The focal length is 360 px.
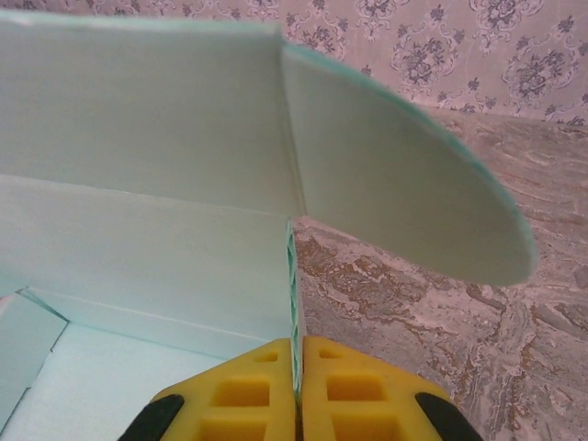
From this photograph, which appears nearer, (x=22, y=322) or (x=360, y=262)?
(x=22, y=322)

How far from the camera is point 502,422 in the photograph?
18.5 centimetres

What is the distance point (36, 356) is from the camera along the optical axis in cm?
19.5

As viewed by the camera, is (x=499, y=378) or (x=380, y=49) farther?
(x=380, y=49)

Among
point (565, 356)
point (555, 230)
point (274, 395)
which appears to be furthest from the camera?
point (555, 230)

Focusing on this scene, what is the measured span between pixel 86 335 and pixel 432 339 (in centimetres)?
20.4

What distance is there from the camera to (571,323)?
8.70 inches

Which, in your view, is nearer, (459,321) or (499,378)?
(499,378)

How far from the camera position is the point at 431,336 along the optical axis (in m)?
0.215

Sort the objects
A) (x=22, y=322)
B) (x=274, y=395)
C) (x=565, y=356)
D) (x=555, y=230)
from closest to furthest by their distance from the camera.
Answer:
(x=274, y=395) < (x=22, y=322) < (x=565, y=356) < (x=555, y=230)

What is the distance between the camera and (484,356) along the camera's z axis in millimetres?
207

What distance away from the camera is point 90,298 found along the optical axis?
16.8cm

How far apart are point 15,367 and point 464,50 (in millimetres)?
439

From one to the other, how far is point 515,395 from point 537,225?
0.453ft

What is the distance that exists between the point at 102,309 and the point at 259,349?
12.8 centimetres

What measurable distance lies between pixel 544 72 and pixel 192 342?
0.411m

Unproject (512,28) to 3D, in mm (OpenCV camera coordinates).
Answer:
(206, -182, 337)

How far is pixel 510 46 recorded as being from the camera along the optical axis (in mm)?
349

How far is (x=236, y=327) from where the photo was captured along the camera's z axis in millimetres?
151

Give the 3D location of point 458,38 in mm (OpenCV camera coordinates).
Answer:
(162, -181, 352)

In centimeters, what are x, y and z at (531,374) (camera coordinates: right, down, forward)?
(13.4, 8.7, 20.1)

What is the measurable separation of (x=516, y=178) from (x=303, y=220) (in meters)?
0.193

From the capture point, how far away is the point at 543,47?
34.4 centimetres
